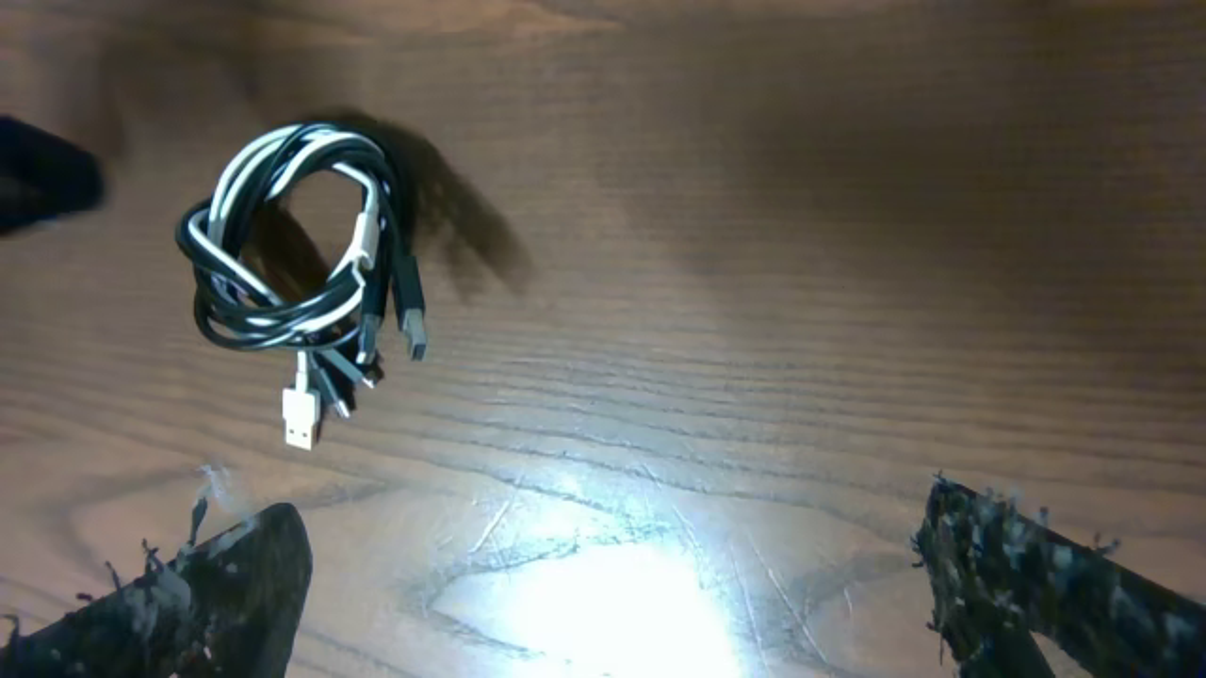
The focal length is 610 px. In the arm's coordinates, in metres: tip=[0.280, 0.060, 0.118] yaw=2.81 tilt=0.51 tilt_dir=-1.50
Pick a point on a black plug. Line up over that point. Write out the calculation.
Black plug: at (411, 326)
Spot straight below the gripper: (676, 446)
Gap right in the image ≈ -0.094 m
Gap up in the image ≈ 0.043 m
Image right, in the arm's axes = (cos(yaw), sin(yaw)) = (cos(2.81), sin(2.81)) = (-0.946, 0.326)
Image up, in the arm's axes = (-sin(yaw), cos(yaw)) = (-0.326, -0.946)
Move = gap right * image right + gap up * image up = -0.094 * (-0.946, 0.326) + 0.043 * (-0.326, -0.946) = (0.075, -0.071) m
Target = tip + move = (0.280, 0.060) + (0.075, -0.071) = (0.355, -0.011) m
Length of the move = sqrt(0.075^2 + (-0.071)^2) = 0.103 m
Lined up before the move (within 0.02 m)? 0.103 >= 0.02, so no
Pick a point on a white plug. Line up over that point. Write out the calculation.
White plug: at (304, 419)
Spot straight below the gripper: (676, 446)
Gap right in the image ≈ -0.153 m
Gap up in the image ≈ 0.005 m
Image right, in the arm's axes = (cos(yaw), sin(yaw)) = (cos(2.81), sin(2.81)) = (-0.946, 0.326)
Image up, in the arm's axes = (-sin(yaw), cos(yaw)) = (-0.326, -0.946)
Move = gap right * image right + gap up * image up = -0.153 * (-0.946, 0.326) + 0.005 * (-0.326, -0.946) = (0.143, -0.055) m
Target = tip + move = (0.280, 0.060) + (0.143, -0.055) = (0.423, 0.005) m
Length of the move = sqrt(0.143^2 + (-0.055)^2) = 0.153 m
Lined up before the move (within 0.02 m)? 0.153 >= 0.02, so no
